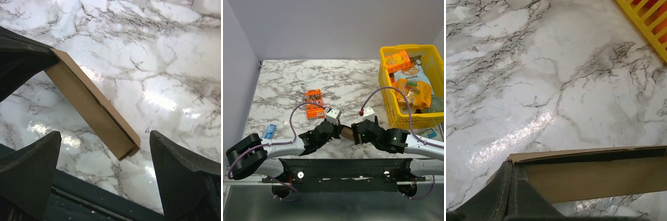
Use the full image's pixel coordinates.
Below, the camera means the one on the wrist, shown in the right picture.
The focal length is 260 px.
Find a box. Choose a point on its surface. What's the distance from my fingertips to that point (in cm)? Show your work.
Where the fingertips would meet: pixel (513, 169), depth ≈ 14.9 cm
Box: pixel (608, 177), depth ≈ 16.5 cm
Ahead = object depth - fingertip depth = 16.5 - 14.9 = 1.6 cm
Right of the fingertips ≈ 6.0 cm
Down from the fingertips ≈ 0.7 cm
Straight-line distance = √(ahead² + right² + down²) = √(1.6² + 6.0² + 0.7²) = 6.2 cm
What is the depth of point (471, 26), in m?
0.274
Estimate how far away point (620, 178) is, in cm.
16.8
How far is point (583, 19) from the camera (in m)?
0.321
